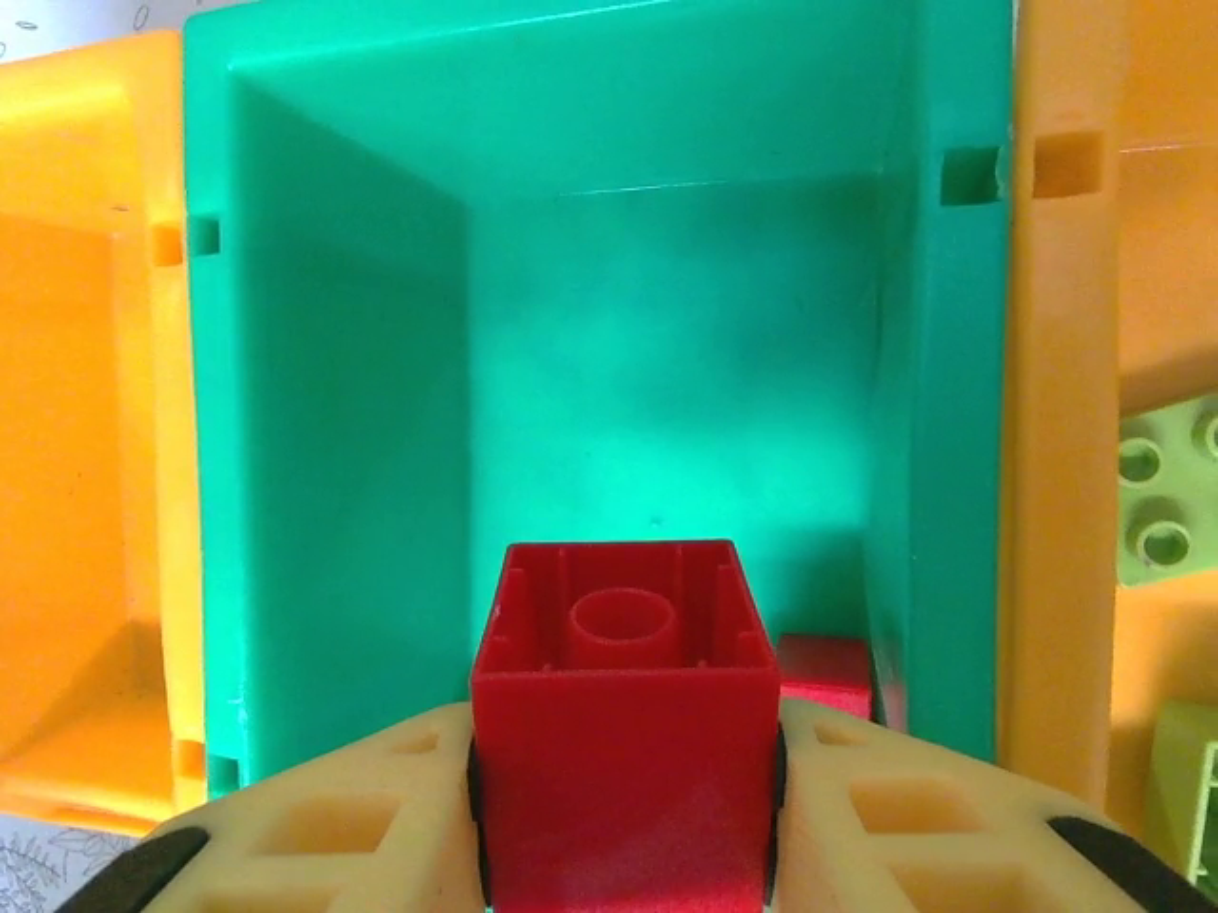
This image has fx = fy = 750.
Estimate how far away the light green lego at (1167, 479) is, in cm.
13.7
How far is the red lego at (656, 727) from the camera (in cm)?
7.7
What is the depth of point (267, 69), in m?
0.114
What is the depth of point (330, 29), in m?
0.109
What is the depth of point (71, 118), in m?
0.131
